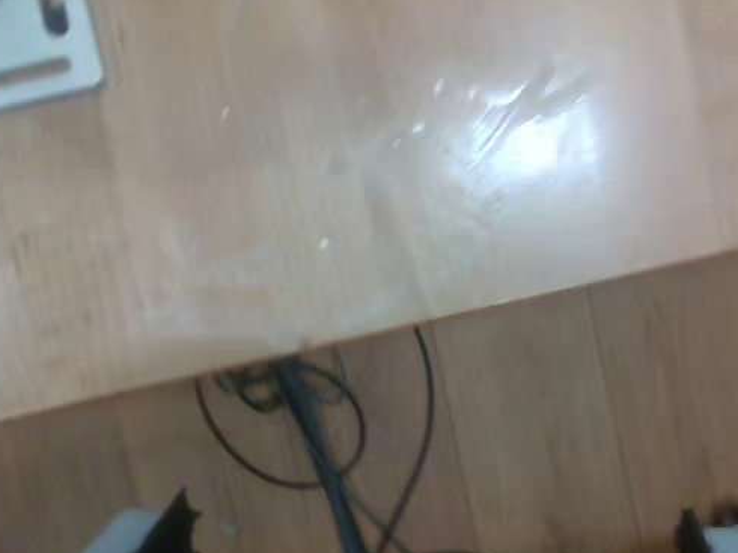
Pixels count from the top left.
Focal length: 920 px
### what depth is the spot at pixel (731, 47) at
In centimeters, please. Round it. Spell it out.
Thirty-two centimetres

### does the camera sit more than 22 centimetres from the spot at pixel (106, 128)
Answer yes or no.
Yes

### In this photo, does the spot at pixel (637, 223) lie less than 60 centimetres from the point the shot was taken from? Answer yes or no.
Yes

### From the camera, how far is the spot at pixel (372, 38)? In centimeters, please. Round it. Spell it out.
Thirty-four centimetres

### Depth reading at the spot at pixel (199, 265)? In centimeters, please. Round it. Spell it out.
Thirty-five centimetres

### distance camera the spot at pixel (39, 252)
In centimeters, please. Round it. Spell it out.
Thirty-five centimetres

